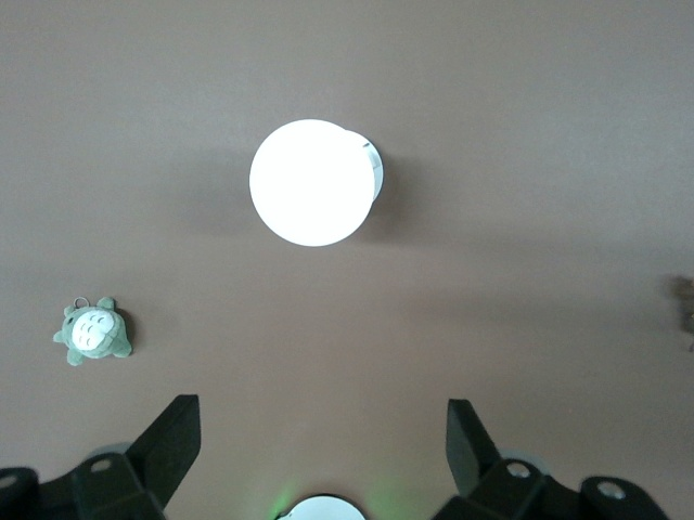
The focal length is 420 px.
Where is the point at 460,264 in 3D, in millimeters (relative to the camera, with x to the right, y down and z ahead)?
(161, 0, 617)

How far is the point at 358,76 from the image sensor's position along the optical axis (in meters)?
0.574

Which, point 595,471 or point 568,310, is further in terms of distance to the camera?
point 595,471

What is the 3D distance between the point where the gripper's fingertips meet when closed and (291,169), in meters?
0.265

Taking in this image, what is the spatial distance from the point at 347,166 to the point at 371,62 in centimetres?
26.7

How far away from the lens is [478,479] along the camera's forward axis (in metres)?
0.113

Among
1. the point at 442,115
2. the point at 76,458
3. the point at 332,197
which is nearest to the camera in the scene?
the point at 332,197

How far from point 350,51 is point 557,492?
58.2 cm

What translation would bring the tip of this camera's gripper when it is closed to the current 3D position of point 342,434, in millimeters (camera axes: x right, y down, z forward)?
(-3, 217, 522)

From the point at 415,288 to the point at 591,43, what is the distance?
1.317 ft

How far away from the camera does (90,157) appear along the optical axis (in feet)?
2.034

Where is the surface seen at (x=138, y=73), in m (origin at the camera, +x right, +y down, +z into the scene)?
(-0.301, -0.272, 0.591)

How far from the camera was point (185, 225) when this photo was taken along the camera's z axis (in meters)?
0.632

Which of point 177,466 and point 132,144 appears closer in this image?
point 177,466

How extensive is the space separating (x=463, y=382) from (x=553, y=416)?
0.152m

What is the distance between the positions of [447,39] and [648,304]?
478 mm

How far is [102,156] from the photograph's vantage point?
61.9 centimetres

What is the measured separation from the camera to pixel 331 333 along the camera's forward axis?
652 millimetres

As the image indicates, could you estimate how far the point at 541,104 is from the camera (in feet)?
1.858

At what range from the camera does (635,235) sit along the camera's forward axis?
59.3 centimetres

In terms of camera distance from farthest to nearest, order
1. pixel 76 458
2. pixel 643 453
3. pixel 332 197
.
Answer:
pixel 76 458 > pixel 643 453 > pixel 332 197

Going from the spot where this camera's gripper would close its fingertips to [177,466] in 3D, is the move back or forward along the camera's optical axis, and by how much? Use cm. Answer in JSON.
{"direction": "back", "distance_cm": 3.1}

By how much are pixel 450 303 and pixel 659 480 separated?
0.447m

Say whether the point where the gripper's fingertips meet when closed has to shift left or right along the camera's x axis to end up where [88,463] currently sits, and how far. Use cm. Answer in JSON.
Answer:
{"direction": "left", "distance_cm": 5.4}

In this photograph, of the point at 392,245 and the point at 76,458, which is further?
the point at 76,458

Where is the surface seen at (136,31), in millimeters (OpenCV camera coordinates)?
(-299, -325, 580)

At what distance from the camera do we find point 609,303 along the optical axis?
2.016ft
